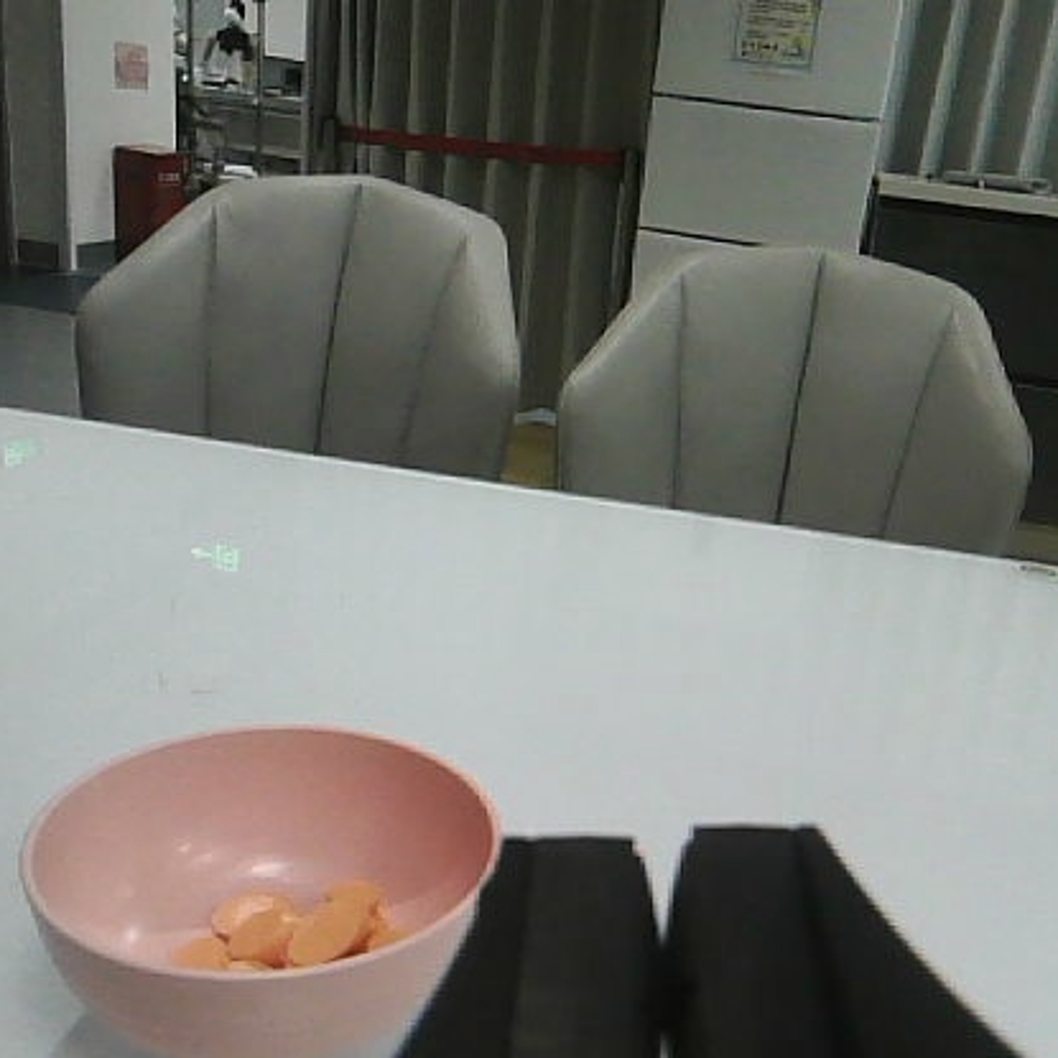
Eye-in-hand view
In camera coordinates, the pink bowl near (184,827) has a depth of 41 centimeters.
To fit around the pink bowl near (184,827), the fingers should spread 13 centimeters.
